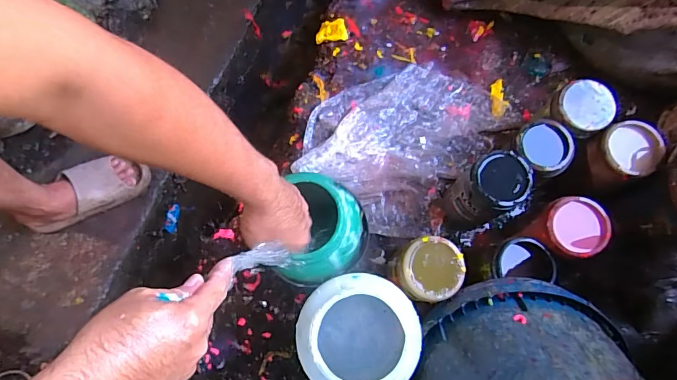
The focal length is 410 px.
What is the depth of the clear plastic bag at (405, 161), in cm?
80.1
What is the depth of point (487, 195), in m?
0.647
